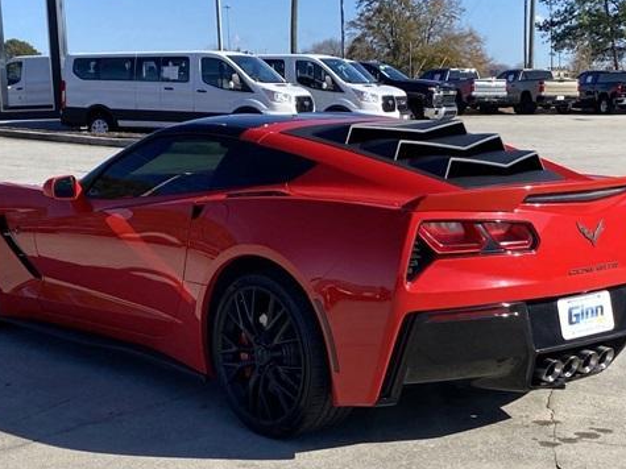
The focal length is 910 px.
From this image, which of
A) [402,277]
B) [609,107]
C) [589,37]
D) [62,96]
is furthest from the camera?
[589,37]

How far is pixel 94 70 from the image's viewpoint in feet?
67.5

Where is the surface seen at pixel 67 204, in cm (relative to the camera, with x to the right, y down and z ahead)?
(-134, -16, 497)

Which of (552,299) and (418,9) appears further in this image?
(418,9)

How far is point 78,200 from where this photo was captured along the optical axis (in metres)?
4.91

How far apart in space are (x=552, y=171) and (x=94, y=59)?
17.6m

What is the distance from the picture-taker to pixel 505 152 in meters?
4.43

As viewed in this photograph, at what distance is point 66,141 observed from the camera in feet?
61.2

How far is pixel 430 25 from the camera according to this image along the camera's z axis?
62327 mm

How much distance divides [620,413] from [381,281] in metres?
1.56

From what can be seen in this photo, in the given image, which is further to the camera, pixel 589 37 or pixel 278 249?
pixel 589 37

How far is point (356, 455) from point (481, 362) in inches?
26.6

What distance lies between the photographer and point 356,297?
3435mm

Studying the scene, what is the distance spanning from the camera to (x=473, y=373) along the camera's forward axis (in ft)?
11.5

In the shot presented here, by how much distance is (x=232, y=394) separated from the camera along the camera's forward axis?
13.3ft

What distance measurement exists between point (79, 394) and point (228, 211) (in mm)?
1290

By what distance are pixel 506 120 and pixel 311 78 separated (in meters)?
9.72

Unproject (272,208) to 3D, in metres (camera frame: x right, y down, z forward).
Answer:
(-0.17, -0.11, 3.83)

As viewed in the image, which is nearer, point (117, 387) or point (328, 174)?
point (328, 174)

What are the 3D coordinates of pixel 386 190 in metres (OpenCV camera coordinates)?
(0.30, -0.18, 3.69)

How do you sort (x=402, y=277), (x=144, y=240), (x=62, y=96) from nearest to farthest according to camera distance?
1. (x=402, y=277)
2. (x=144, y=240)
3. (x=62, y=96)

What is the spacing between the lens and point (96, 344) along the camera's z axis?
4.72 m

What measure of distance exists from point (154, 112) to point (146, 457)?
16.9 metres
